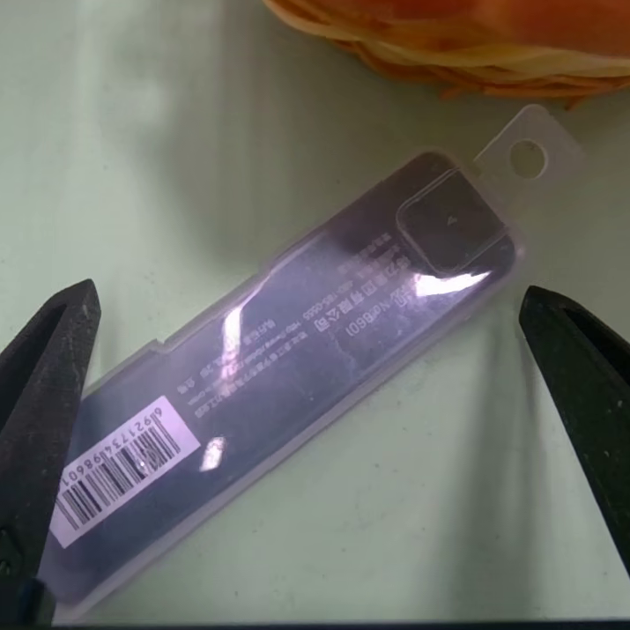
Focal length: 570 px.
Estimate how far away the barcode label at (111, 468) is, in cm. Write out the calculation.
Actual size ≈ 1.3 cm
Opposite edges: (94, 445), (132, 496)
Size in pixels = √((132 - 94)² + (496 - 445)²) = 64 px
Depth = focal length · actual size / size in pixels = 570 · 1.3 / 64 = 11.6 cm
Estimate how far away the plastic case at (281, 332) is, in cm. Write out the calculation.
Actual size ≈ 3.4 cm
Opposite edges: (244, 283), (343, 412)
Size in pixels = √((343 - 244)² + (412 - 283)²) = 163 px
Depth = focal length · actual size / size in pixels = 570 · 3.4 / 163 = 11.9 cm
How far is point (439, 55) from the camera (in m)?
0.10
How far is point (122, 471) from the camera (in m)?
0.12
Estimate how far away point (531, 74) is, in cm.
11.9
